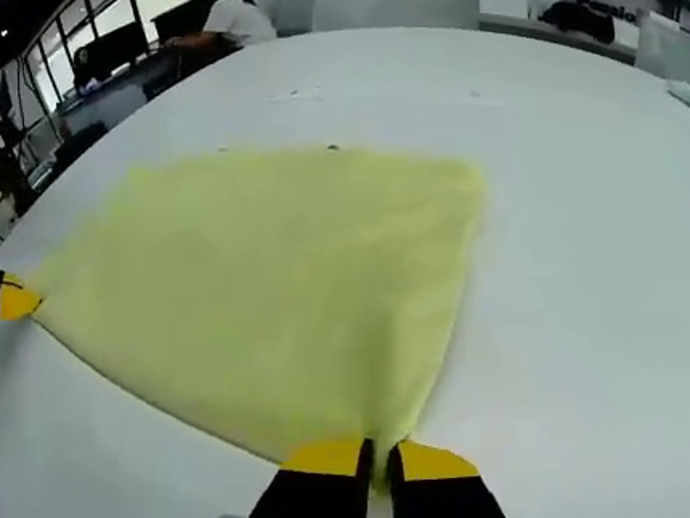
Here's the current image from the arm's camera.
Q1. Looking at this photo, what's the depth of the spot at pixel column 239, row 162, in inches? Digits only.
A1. 11.0

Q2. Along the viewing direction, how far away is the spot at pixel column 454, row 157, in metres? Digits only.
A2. 0.244

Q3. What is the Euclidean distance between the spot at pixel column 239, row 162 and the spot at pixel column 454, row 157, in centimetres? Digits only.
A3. 18.0

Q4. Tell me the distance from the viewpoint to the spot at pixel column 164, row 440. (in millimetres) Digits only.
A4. 126

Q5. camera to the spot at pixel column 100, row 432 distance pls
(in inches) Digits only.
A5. 5.1

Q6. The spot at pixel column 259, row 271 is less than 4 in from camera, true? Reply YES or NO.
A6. NO

